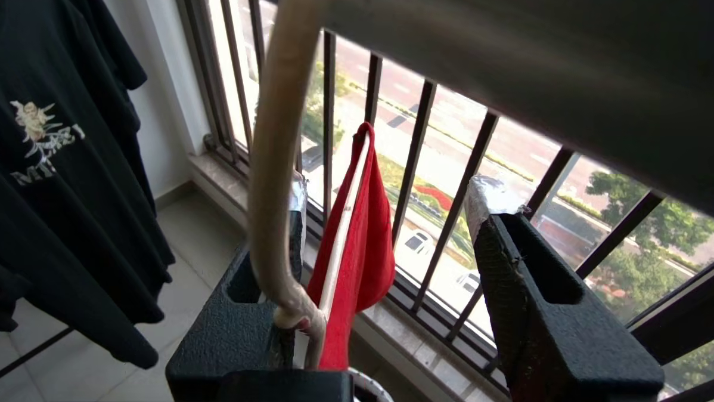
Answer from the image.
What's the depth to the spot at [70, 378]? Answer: 4 ft
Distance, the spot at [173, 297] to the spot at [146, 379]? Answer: 1 ft
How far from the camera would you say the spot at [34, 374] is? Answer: 4 ft
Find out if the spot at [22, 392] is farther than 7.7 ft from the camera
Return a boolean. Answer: False
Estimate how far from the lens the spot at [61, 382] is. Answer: 4 ft
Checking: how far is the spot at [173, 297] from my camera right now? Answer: 5 ft
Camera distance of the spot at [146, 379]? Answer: 4 ft
